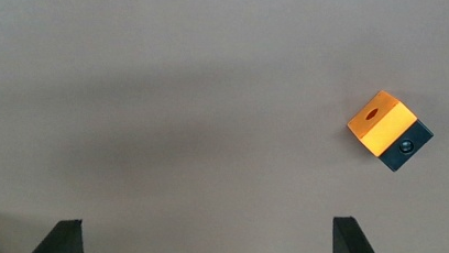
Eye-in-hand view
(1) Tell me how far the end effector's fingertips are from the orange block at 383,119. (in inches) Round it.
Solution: 17 inches.
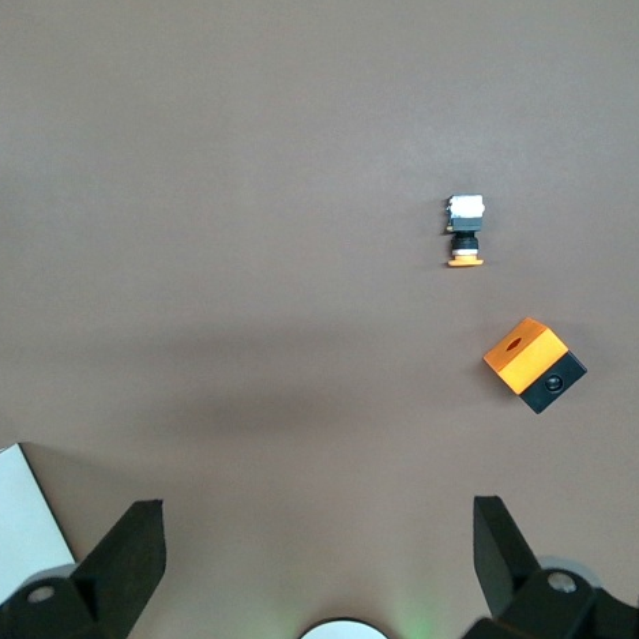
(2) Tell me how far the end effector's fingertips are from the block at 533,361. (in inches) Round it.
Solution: 17 inches.
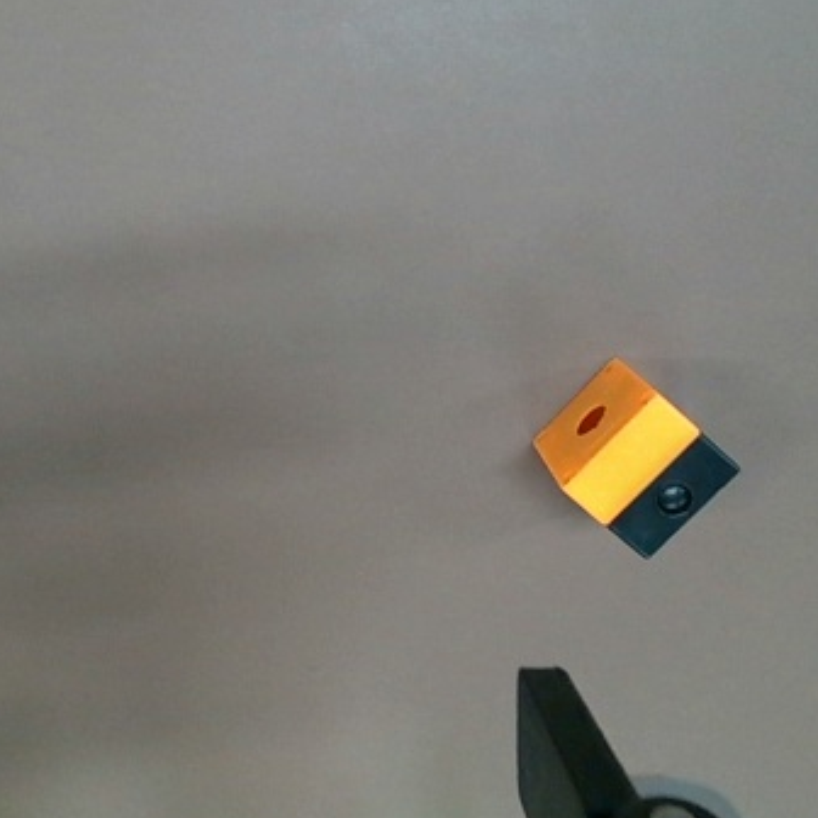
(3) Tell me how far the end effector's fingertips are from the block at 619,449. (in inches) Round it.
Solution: 15 inches.
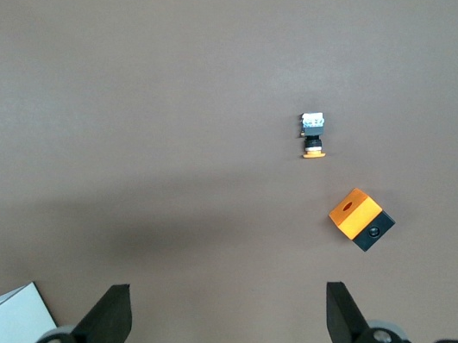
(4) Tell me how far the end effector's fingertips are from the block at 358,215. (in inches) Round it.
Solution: 17 inches.
